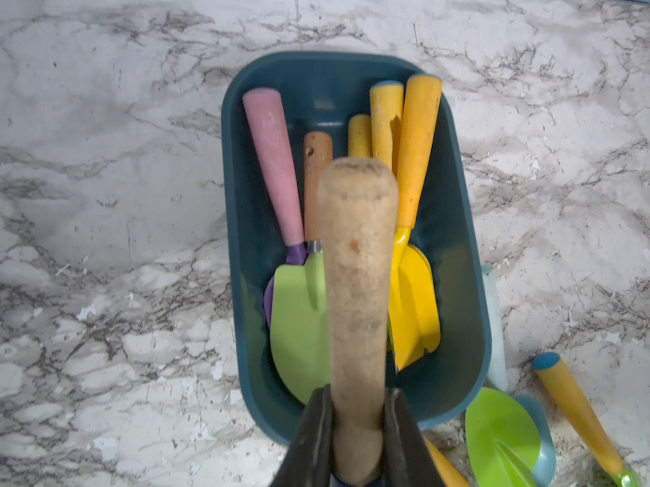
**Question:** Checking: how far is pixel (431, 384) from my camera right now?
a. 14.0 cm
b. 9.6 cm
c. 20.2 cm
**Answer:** c.

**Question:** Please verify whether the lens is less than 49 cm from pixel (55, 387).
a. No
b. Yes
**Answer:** b.

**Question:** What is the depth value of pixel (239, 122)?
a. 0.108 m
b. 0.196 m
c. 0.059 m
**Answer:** b.

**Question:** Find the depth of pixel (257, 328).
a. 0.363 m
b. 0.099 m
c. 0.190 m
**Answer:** c.

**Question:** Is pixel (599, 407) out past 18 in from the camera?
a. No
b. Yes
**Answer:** a.

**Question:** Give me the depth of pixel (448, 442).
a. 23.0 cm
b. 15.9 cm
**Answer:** a.

